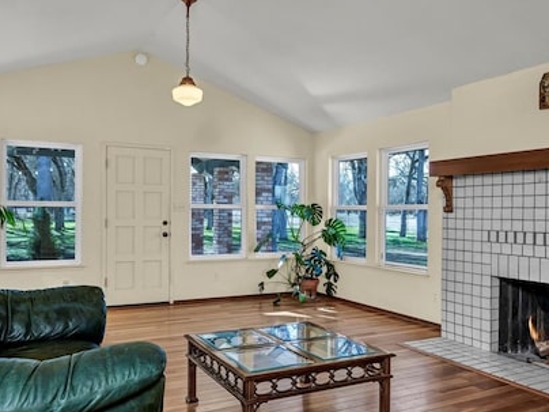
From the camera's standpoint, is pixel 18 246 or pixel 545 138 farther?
pixel 18 246

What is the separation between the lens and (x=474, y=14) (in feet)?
12.1

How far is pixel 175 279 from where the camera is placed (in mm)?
6355

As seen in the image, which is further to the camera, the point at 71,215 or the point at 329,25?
the point at 71,215

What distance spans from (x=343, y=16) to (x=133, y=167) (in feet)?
10.4

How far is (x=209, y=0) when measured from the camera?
4.52 m

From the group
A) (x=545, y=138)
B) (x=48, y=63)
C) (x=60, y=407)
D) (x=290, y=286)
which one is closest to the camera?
(x=60, y=407)

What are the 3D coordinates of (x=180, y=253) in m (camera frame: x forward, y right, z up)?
(6.39, -1.21, -0.61)

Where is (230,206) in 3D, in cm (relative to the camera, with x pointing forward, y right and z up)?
(678, -60, 0)

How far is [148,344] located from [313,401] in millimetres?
1821

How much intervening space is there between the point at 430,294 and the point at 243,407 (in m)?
3.37

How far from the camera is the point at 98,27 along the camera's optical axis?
4688 millimetres

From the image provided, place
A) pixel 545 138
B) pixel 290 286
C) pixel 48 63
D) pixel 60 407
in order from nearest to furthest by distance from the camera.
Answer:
pixel 60 407 → pixel 545 138 → pixel 48 63 → pixel 290 286

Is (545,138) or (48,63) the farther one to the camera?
(48,63)

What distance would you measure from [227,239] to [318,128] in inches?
78.4

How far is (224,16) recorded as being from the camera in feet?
15.5

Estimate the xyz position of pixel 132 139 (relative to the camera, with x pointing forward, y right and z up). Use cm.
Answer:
(609, -173, 81)

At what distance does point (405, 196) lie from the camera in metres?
5.76

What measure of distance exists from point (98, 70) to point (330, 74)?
274cm

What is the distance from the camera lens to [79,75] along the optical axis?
580 cm

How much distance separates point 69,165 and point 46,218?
2.19 ft

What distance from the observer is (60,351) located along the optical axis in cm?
260

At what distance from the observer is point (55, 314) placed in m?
2.88
